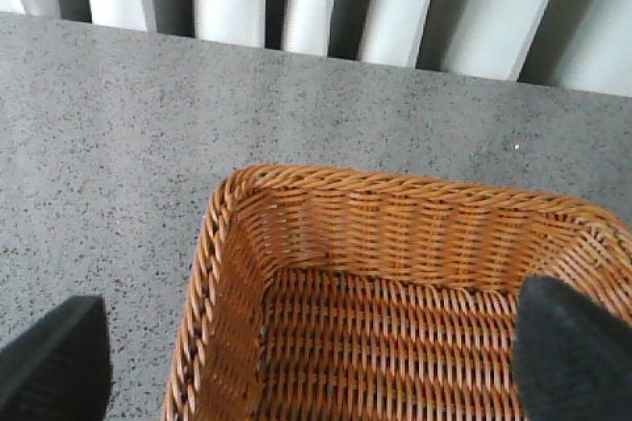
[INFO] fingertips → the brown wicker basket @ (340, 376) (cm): 24.0
